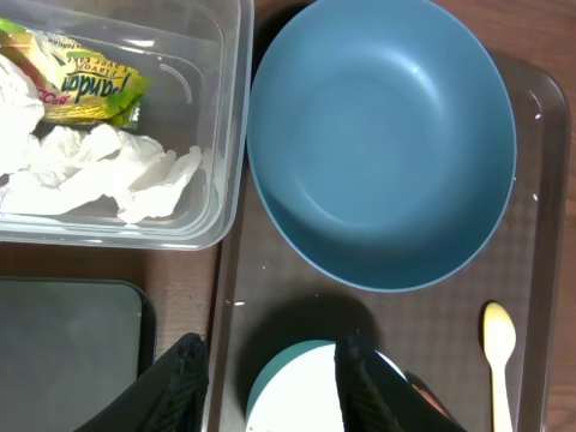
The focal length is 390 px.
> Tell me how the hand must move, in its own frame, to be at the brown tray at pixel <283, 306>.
1.1 centimetres right, 11.3 centimetres down, 15.8 centimetres forward
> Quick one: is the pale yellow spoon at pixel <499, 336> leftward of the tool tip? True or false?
False
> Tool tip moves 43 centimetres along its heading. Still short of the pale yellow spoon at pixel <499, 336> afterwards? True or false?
False
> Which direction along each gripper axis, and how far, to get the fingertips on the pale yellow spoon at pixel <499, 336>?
19.9 centimetres right, 16.8 centimetres down, 18.5 centimetres forward
